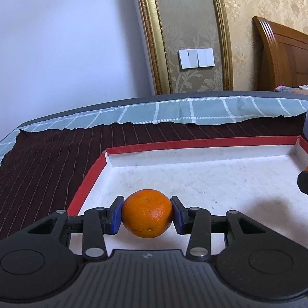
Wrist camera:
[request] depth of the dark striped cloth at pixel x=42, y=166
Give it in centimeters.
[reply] 31.4 cm.
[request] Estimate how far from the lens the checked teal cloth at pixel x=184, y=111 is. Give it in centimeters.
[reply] 42.6 cm.
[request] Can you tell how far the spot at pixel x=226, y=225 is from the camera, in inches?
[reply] 3.5 in.
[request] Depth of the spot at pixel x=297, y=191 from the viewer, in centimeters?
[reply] 17.2 cm.
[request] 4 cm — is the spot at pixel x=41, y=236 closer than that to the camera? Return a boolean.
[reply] False
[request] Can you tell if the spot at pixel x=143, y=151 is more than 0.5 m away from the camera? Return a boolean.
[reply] False
